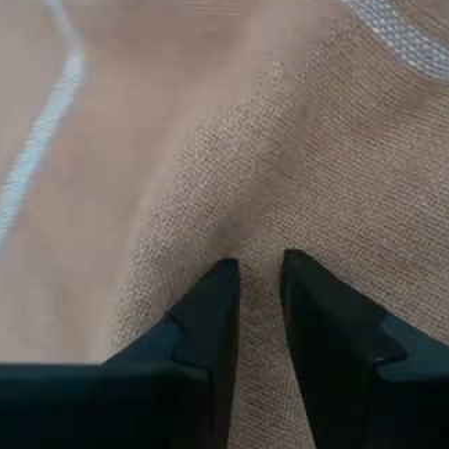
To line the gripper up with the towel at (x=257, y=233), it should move 0.002m to the left and 0.013m up.
